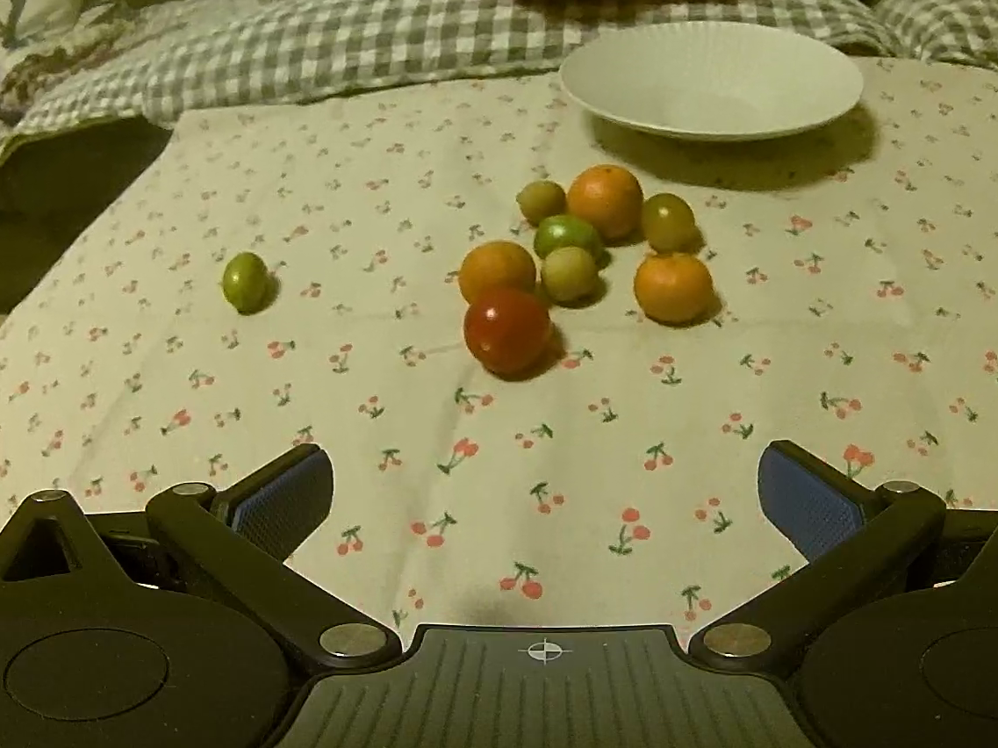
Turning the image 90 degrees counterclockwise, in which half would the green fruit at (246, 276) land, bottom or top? bottom
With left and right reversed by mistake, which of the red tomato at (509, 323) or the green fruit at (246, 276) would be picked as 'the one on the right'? the green fruit
